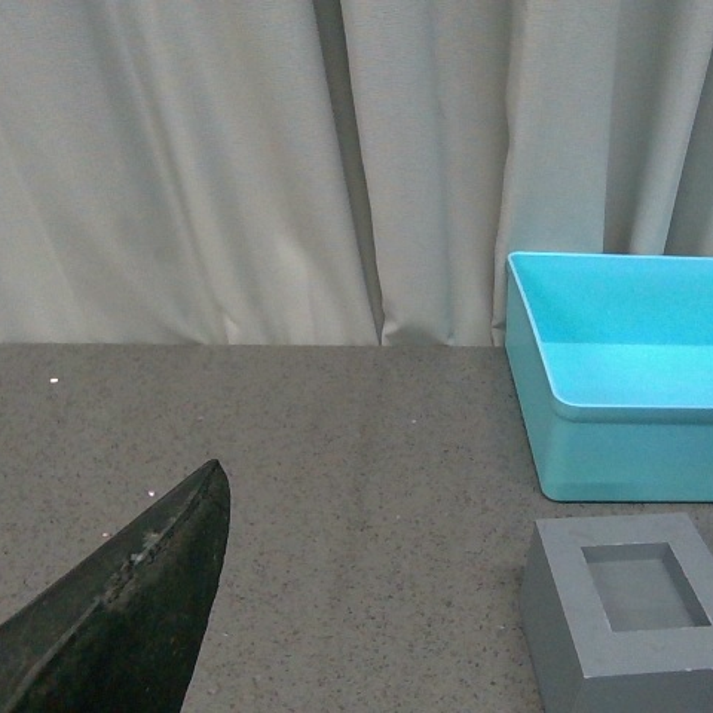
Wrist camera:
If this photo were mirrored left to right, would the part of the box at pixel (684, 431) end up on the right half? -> No.
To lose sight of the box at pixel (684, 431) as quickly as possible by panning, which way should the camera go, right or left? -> Left.
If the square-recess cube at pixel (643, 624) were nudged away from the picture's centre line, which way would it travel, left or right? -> Right.
